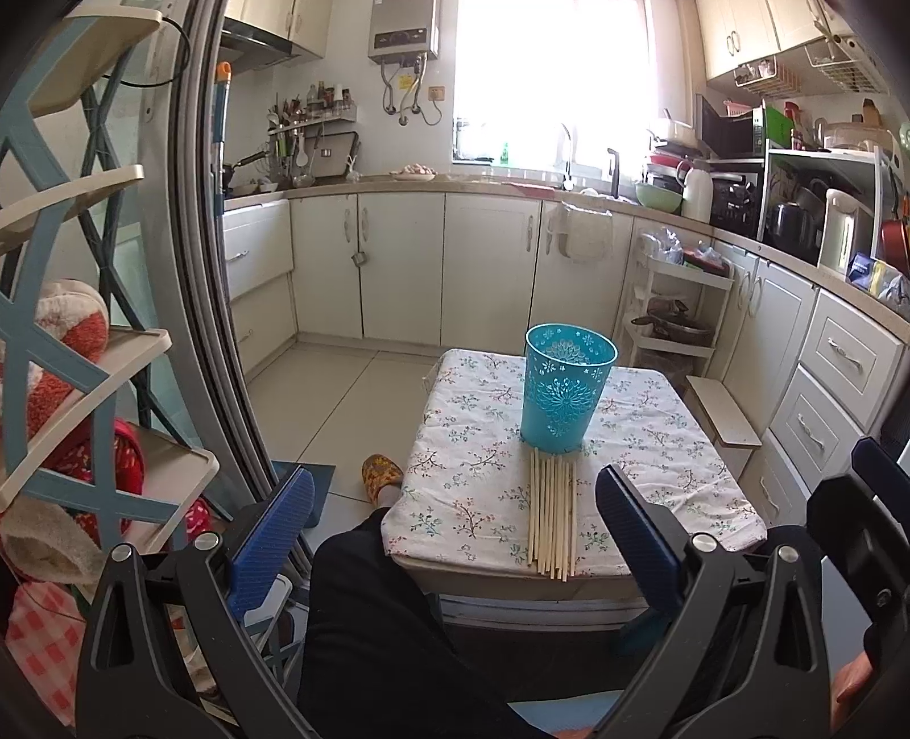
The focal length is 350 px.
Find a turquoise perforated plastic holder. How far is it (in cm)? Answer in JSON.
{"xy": [547, 411], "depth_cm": 45.9}
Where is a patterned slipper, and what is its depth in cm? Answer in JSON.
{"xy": [380, 473], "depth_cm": 92.7}
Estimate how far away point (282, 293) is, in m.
1.45
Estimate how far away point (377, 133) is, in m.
1.56
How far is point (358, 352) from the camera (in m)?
1.61
